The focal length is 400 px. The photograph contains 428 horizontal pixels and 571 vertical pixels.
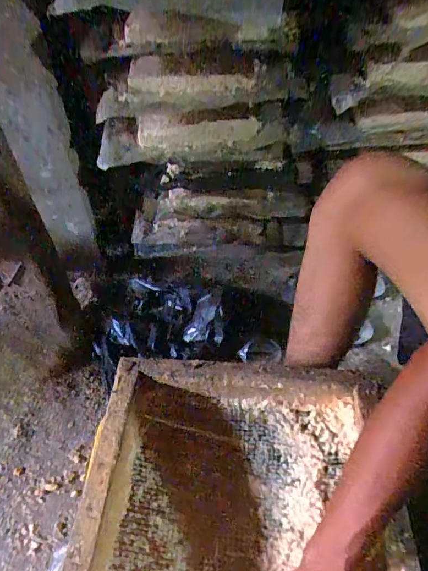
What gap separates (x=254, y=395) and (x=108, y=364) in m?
0.402

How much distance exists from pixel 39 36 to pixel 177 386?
1.925 ft

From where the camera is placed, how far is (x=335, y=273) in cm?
67.1

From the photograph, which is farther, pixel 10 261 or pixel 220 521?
pixel 10 261

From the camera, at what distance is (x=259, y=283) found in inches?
41.75

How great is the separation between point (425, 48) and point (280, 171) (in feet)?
0.885

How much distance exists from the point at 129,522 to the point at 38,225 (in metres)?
0.512

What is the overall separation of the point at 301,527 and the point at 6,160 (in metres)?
0.671

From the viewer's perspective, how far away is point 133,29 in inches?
26.43

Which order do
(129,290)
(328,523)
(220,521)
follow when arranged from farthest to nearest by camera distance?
(129,290)
(220,521)
(328,523)

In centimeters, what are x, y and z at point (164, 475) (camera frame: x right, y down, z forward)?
(-7.1, 27.5, 54.3)

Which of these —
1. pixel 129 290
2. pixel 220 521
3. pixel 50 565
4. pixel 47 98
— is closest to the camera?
pixel 220 521

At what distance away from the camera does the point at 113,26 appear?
2.238ft

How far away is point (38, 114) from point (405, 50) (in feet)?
1.993

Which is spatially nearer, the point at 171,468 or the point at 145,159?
the point at 171,468

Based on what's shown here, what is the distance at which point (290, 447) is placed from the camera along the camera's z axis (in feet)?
1.884

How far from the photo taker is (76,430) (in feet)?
2.606

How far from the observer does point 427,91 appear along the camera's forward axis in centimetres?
75.3

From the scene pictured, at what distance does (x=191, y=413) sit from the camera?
23.61 inches

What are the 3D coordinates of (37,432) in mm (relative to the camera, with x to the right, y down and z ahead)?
(-376, 312, 787)

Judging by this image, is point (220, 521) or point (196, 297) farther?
point (196, 297)

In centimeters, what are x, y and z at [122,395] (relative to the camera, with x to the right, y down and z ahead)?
(-13.3, 16.2, 56.1)

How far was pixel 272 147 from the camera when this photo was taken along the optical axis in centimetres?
77.7
